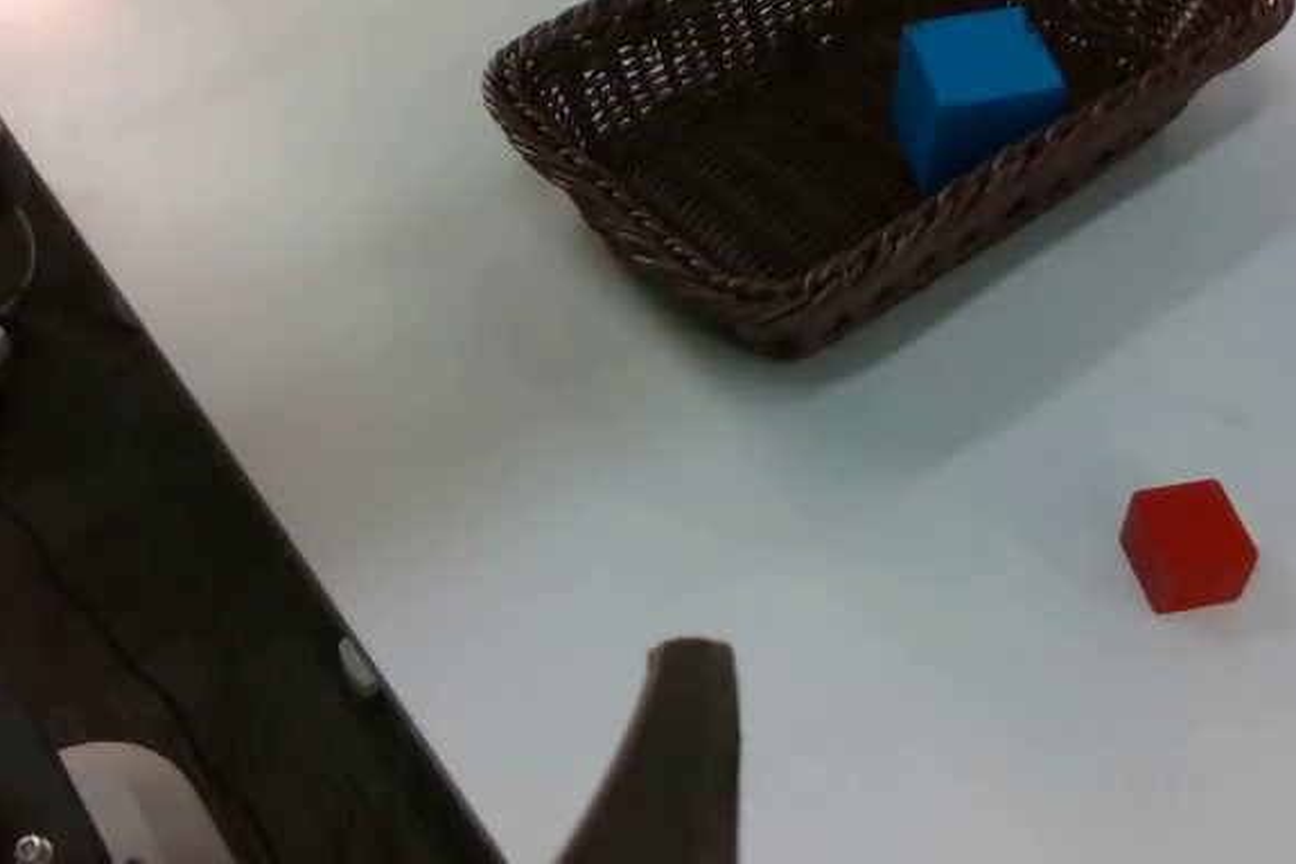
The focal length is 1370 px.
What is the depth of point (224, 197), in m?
0.61
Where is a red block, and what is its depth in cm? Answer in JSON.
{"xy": [1188, 547], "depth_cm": 42.7}
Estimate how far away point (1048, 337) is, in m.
0.52
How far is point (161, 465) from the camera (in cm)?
144.5
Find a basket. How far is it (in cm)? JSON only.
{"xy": [613, 197], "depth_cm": 49.4}
